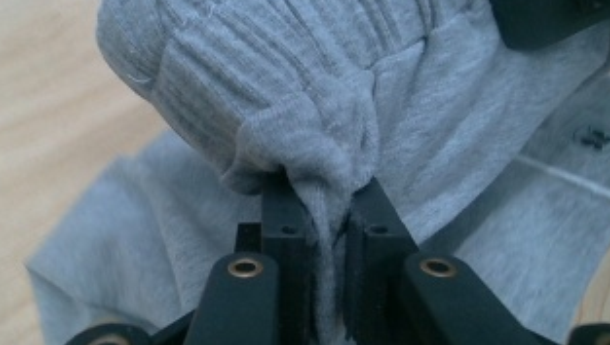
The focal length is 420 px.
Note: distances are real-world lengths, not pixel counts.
Euclidean the spot at (254,279)–the spot at (326,299)	0.025 metres
Euclidean the spot at (382,24)–the spot at (495,69)	0.040 metres
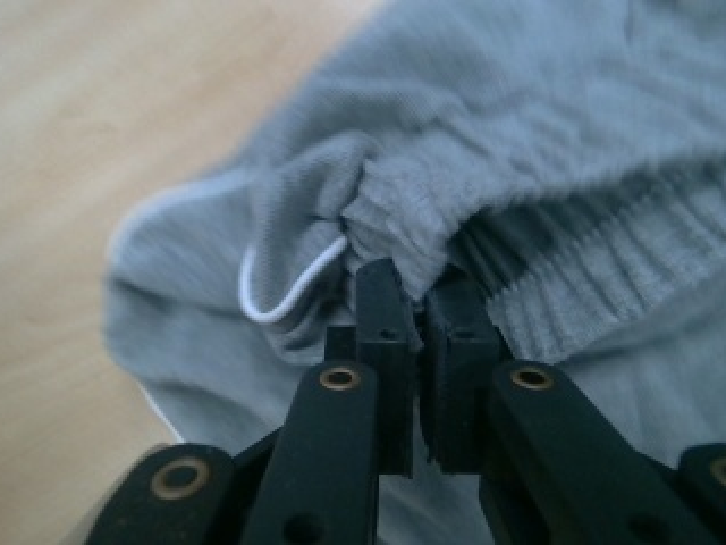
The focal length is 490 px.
Euclidean the spot at (513,389)–the spot at (591,334)	0.042 metres
Euclidean the spot at (327,416)–the spot at (41,423)	0.122 metres
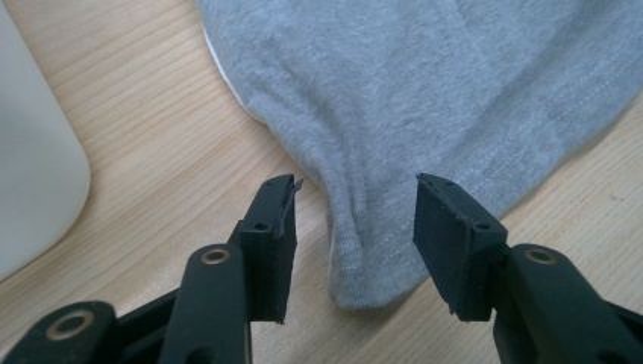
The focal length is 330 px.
Euclidean the spot at (440,35)–the spot at (523,202)	0.091 metres
Euclidean the spot at (216,260)–the spot at (413,284)	0.077 metres
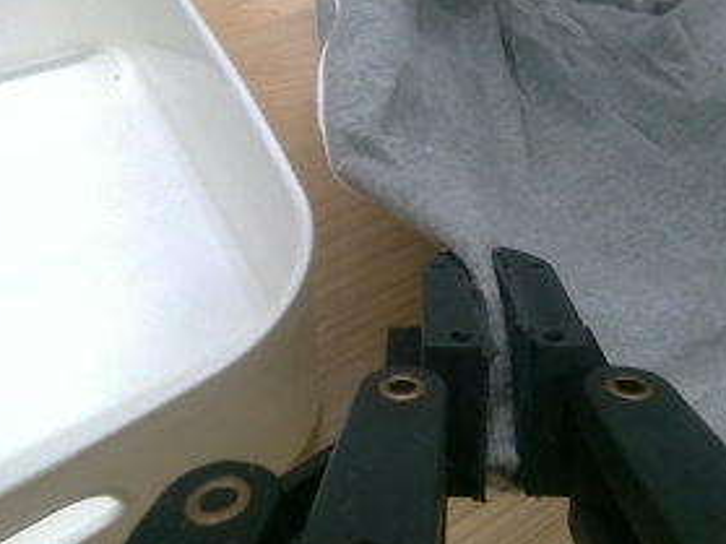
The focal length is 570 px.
Euclidean the spot at (441,443)–the spot at (92,22)	0.328 metres
Euclidean the spot at (295,180)–the spot at (500,311)	0.060 metres
